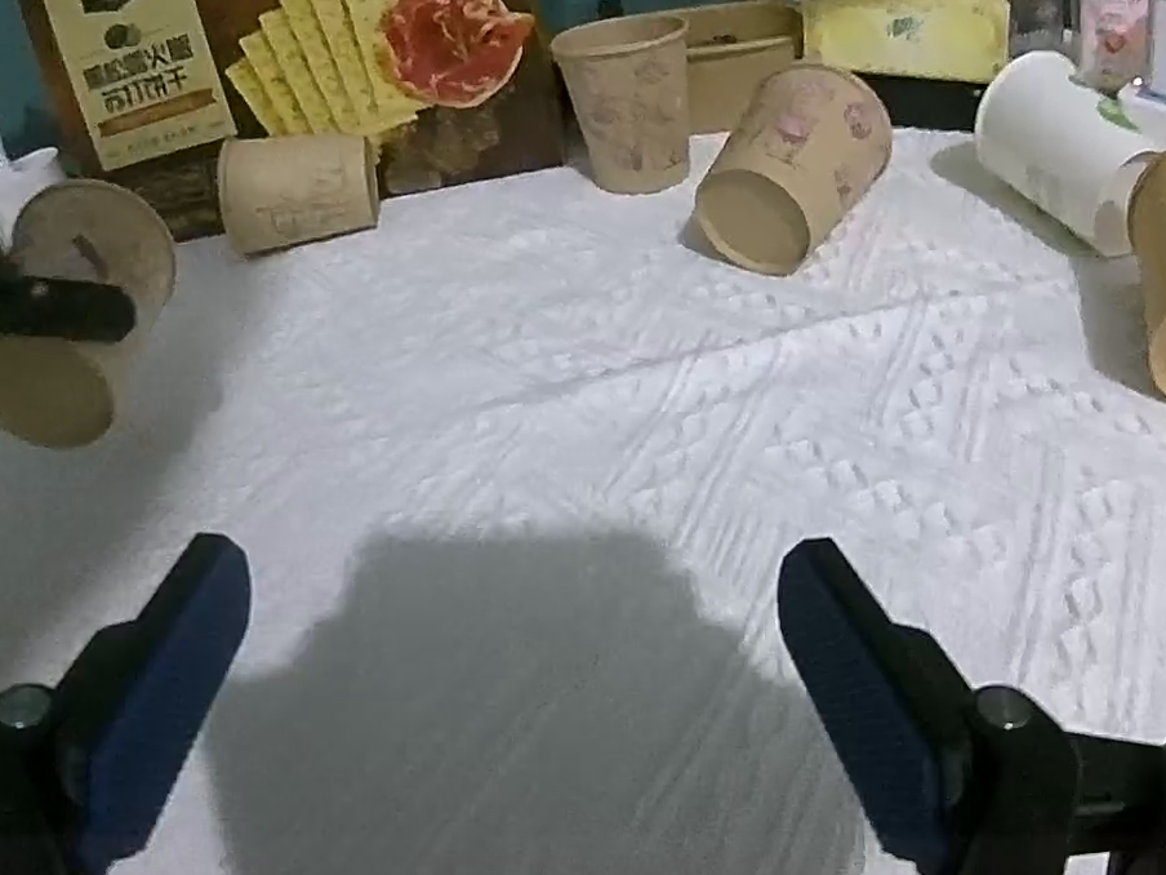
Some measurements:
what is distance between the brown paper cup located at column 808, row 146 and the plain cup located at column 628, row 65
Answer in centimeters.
11 centimeters
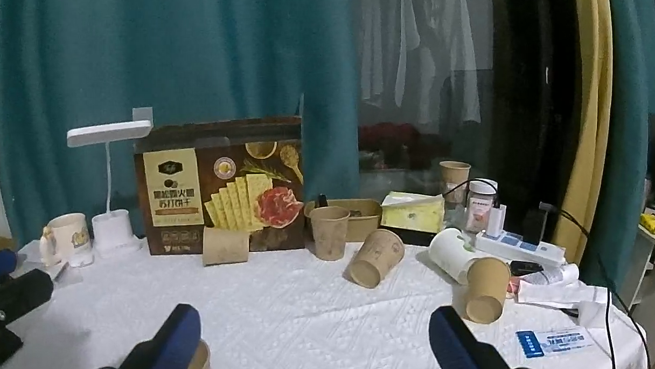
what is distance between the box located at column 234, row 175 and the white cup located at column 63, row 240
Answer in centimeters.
41 centimeters
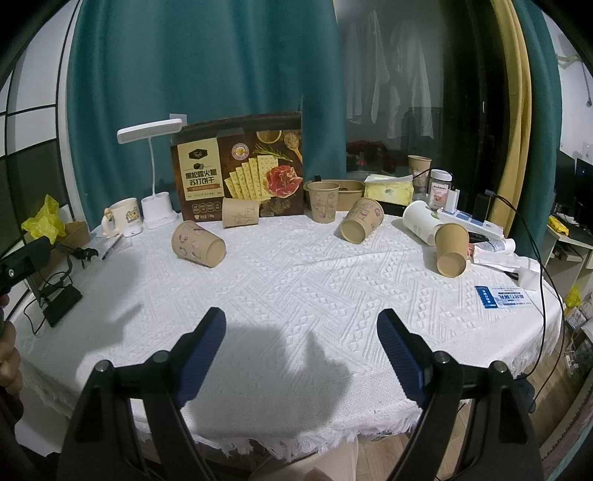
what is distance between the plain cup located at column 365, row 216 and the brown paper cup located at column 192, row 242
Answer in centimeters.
32 centimeters
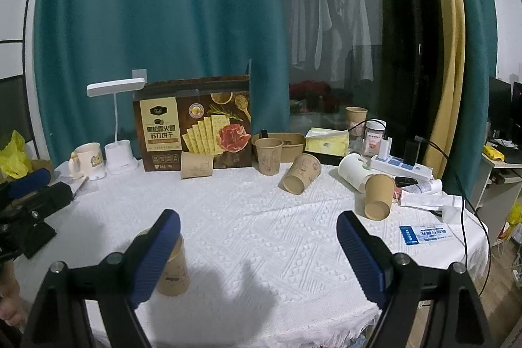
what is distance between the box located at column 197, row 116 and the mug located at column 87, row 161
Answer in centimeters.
39 centimeters
